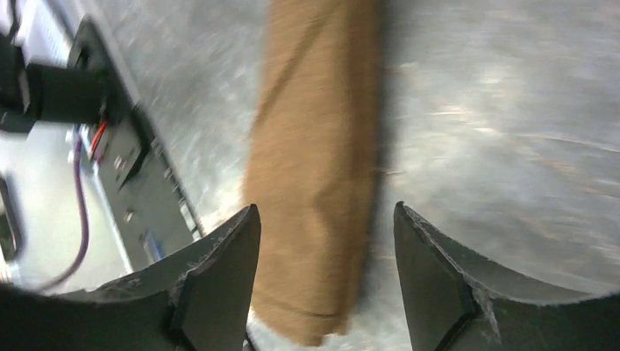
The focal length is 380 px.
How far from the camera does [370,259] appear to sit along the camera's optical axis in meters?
0.215

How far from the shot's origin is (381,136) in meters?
0.207

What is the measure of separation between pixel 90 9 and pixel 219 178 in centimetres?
30.5

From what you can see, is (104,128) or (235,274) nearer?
(235,274)

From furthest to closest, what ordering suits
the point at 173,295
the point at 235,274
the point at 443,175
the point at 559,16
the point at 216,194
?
the point at 216,194
the point at 443,175
the point at 559,16
the point at 235,274
the point at 173,295

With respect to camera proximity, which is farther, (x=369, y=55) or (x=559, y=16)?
(x=369, y=55)

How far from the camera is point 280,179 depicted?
0.700 ft

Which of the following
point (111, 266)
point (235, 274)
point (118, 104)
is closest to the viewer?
point (235, 274)

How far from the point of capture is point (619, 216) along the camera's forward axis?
0.459 feet

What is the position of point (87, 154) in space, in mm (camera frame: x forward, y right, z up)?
(462, -264, 26)

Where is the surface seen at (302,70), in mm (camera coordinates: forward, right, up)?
(200, -3, 56)

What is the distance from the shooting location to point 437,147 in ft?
0.612

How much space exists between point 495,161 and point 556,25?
6.1 cm

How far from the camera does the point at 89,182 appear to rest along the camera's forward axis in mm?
458

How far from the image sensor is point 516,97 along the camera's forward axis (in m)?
0.162

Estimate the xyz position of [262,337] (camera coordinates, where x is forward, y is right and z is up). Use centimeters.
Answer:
(27.6, -3.4, -11.7)

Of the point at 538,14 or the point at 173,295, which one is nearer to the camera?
the point at 173,295

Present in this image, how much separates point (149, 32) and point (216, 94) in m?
0.123

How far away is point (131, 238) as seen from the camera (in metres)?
0.389

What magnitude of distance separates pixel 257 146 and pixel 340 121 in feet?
0.193

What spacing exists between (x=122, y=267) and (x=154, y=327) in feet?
1.299

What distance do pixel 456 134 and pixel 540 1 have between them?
0.066m

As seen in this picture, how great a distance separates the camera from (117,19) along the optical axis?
1.333ft
